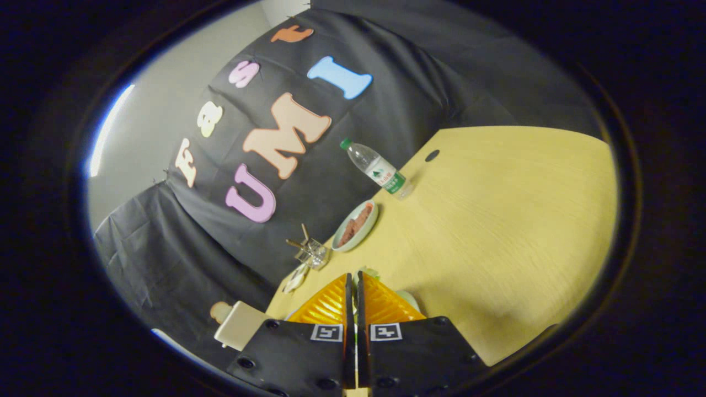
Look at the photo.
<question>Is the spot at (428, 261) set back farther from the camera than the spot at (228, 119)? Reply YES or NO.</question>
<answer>NO</answer>
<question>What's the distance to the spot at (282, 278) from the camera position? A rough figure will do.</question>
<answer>1002mm</answer>
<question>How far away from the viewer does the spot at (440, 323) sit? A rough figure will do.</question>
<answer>61mm</answer>
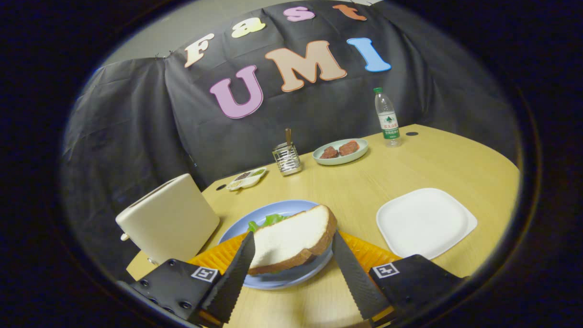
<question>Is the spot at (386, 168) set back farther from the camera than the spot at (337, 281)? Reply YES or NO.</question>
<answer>YES</answer>
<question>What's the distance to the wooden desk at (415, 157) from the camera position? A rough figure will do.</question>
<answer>331mm</answer>
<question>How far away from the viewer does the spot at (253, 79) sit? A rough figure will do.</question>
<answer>737mm</answer>
